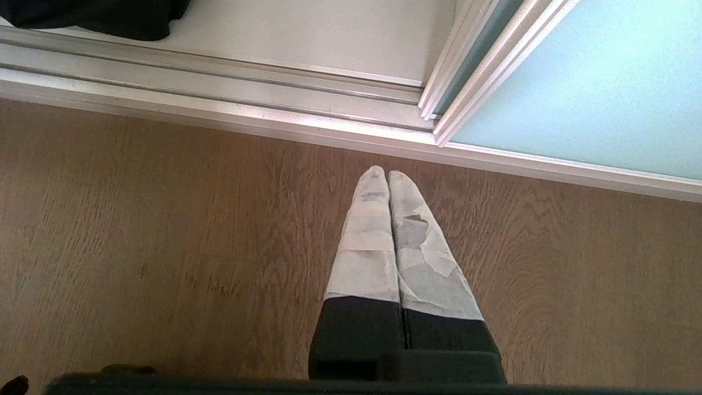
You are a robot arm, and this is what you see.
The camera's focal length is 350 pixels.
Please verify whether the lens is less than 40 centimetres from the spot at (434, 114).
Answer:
No.
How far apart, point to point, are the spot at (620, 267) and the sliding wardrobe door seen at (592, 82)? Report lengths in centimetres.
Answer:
48.1 centimetres.
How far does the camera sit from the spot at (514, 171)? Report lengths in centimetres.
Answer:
65.0 centimetres.
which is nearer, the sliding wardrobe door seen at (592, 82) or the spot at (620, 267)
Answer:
The sliding wardrobe door seen at (592, 82).
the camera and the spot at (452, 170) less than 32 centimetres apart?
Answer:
No.
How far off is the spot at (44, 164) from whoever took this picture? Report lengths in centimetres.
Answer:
63.2 centimetres.
